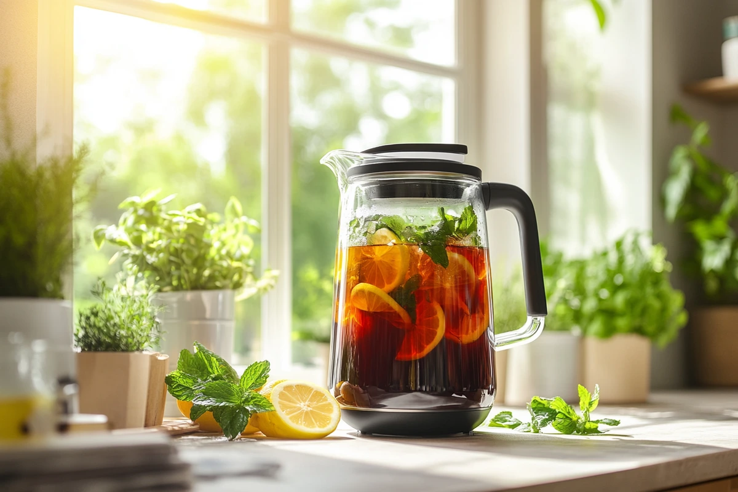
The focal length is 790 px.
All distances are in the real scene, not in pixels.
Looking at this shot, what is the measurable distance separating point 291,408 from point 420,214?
0.30m

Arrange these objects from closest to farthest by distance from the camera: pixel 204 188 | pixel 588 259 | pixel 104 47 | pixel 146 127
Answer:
pixel 104 47, pixel 588 259, pixel 146 127, pixel 204 188

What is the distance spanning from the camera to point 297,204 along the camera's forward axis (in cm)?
254

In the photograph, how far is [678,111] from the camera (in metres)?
2.20

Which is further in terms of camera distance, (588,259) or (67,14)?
(588,259)

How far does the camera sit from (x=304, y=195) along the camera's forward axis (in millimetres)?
2930

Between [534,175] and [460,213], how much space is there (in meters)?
1.06

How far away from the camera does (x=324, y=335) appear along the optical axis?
5.38 feet

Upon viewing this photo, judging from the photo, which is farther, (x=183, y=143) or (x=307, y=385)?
(x=183, y=143)

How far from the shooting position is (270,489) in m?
0.66

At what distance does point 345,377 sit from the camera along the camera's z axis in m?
0.99

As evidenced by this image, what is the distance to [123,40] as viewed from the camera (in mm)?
1538

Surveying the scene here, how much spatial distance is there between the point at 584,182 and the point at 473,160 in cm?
36

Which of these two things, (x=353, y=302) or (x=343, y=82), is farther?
(x=343, y=82)

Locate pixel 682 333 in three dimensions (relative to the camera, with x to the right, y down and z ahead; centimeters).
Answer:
(90, 25, 228)

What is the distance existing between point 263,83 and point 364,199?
2.43 feet

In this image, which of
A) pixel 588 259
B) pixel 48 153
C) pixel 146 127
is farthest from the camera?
pixel 146 127

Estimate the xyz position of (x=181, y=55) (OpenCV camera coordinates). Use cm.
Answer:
(-42, -43, 179)

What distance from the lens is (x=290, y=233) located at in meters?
1.68

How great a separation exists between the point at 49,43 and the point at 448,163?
2.41 feet

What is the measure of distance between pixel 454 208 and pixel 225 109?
7.65 feet

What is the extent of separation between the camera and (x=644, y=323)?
5.87ft

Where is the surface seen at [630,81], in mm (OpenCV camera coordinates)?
(729, -458, 2201)
